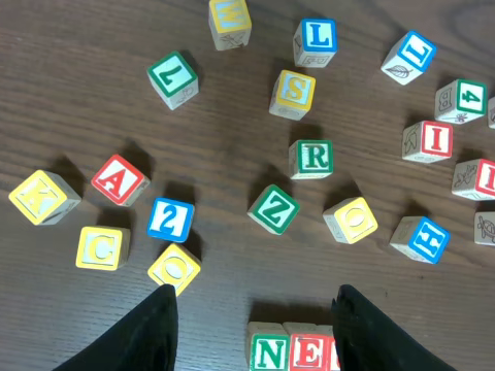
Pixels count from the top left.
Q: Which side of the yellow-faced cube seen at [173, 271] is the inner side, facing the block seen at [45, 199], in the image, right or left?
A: left
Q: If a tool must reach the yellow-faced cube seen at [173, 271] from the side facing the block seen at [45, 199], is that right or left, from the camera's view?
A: left
